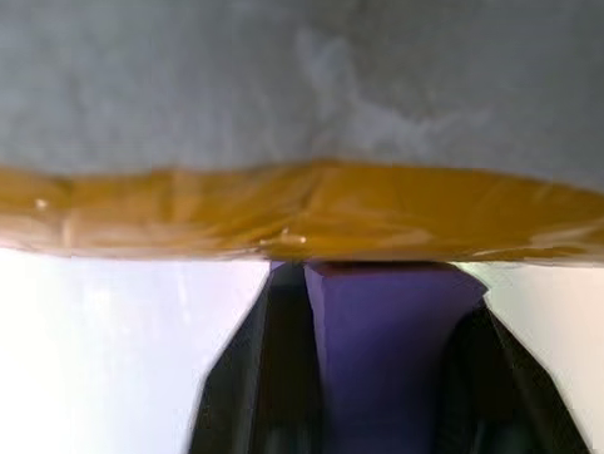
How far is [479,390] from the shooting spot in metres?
0.063

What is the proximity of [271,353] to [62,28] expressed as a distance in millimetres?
45

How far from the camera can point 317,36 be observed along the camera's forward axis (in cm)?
5.4

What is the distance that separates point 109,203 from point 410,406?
50 mm

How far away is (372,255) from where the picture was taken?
0.061 metres

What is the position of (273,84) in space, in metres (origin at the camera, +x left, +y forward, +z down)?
(0.003, 0.057, -0.016)

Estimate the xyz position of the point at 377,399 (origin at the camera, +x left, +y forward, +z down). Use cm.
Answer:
(-1.1, 6.9, 2.4)

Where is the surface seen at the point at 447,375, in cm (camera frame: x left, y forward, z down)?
(-2.1, 6.9, 2.1)

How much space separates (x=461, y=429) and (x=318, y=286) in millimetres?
27

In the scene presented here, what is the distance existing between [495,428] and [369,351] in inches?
0.72

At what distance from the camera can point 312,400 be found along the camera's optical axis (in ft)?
0.203

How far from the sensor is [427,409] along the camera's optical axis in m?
0.071

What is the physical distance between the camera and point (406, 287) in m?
0.062

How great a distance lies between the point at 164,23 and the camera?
53 mm

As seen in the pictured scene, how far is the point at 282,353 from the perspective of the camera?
0.064 m

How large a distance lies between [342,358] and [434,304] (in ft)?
0.046

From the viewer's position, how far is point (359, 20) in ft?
0.173
